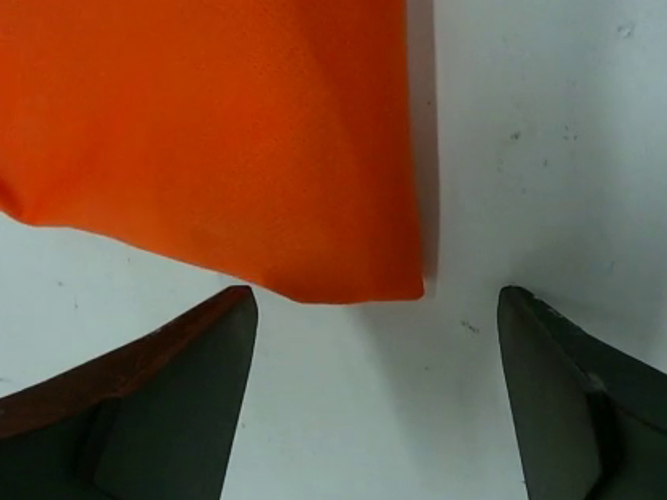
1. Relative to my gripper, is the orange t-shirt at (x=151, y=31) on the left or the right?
left
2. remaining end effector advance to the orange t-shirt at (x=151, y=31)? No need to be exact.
approx. 2 inches
